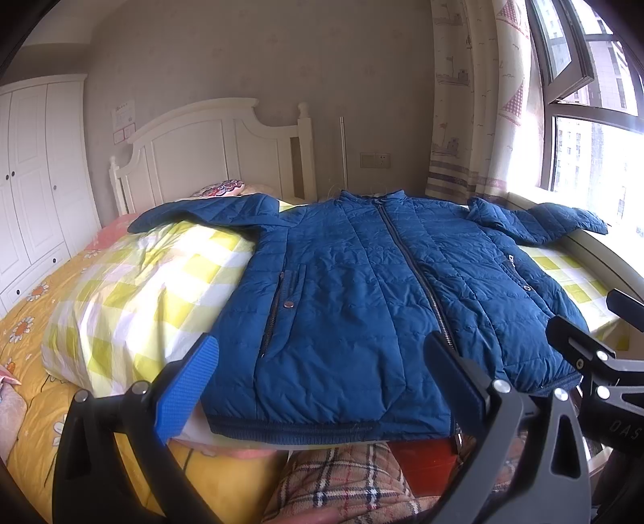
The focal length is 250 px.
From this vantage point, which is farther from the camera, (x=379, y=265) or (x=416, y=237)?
(x=416, y=237)

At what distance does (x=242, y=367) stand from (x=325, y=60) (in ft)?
4.86

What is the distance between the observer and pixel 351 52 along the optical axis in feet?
3.27

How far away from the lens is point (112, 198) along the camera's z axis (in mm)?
1486

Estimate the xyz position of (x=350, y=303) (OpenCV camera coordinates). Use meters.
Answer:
(0.034, 0.043, 0.285)

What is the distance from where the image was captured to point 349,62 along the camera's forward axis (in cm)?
103.1

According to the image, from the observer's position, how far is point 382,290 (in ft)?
1.00

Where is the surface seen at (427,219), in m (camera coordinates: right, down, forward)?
(0.244, -0.105, 0.529)

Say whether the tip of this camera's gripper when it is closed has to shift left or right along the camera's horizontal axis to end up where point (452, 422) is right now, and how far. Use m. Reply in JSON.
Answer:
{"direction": "right", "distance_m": 0.117}

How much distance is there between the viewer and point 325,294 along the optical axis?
308mm

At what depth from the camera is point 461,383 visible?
0.07 metres

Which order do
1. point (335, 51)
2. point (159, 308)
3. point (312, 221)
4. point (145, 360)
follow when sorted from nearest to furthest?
point (145, 360) < point (159, 308) < point (312, 221) < point (335, 51)

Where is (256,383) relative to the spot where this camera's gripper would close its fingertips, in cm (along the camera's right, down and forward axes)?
(-5.9, 7.3, 7.6)

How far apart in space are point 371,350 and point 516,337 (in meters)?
0.16

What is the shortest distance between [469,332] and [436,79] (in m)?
1.25

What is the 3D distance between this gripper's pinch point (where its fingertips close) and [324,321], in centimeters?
13.7

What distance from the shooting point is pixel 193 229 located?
1.569 feet

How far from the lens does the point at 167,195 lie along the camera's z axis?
1428 millimetres

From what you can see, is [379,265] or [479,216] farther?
[479,216]

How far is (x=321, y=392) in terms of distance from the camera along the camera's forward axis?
19.8 centimetres

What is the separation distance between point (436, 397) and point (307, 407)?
0.11 meters

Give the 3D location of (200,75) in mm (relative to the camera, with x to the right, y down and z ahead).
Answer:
(-751, -1177, 1073)

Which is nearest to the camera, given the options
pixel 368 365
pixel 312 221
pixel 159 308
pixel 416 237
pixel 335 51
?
pixel 368 365

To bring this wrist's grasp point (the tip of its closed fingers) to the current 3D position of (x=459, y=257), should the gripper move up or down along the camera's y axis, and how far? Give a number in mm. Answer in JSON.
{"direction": "up", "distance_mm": 48}

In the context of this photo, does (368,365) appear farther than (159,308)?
No

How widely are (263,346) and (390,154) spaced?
4.398ft

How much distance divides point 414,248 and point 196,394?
15.48 inches
